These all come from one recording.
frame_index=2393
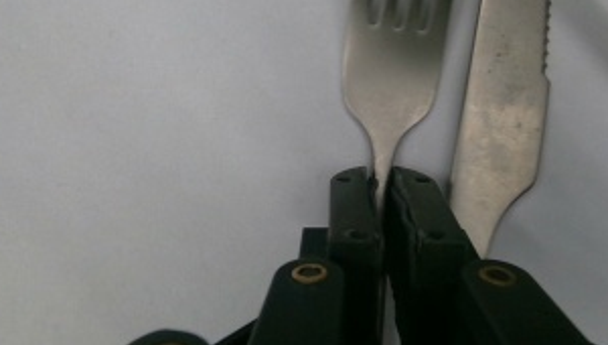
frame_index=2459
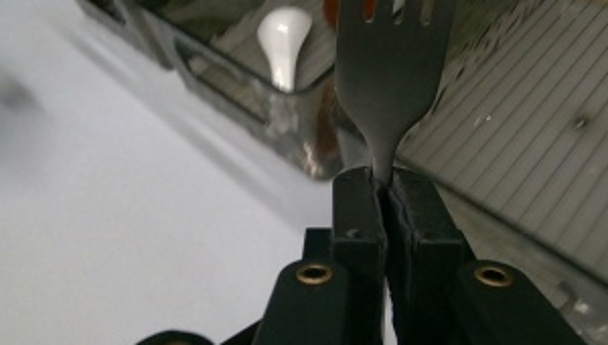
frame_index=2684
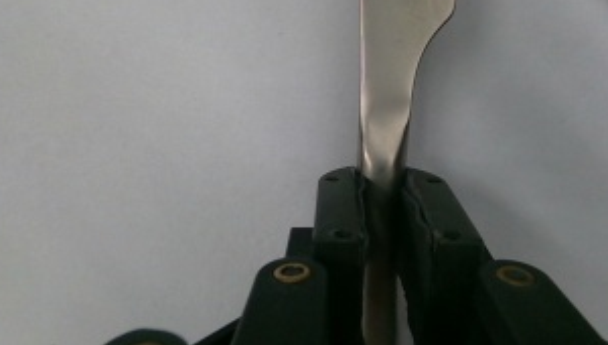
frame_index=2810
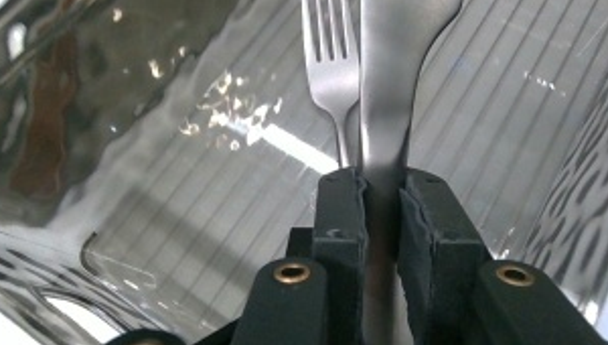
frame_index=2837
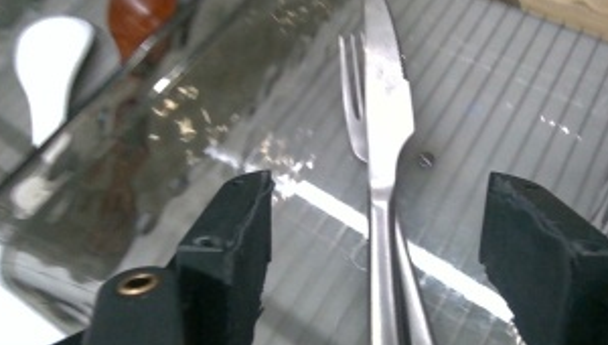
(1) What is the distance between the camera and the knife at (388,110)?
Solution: 19.0 cm
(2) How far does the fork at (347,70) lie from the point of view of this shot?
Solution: 23.0 cm
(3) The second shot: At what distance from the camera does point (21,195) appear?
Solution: 30.8 cm
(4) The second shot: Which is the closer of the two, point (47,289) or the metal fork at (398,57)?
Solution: the metal fork at (398,57)
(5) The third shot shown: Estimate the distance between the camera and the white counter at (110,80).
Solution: 12.1 cm
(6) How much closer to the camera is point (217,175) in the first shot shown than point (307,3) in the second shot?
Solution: 26.4 cm
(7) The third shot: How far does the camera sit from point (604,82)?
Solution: 10.7 cm
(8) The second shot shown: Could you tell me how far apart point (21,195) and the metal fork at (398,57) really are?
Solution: 30.1 cm
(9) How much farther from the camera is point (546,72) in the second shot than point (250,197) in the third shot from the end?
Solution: 15.8 cm
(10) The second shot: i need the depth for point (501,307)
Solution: 6.0 cm
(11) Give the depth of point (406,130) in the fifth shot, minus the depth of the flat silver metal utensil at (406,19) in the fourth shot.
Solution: 10.0 cm
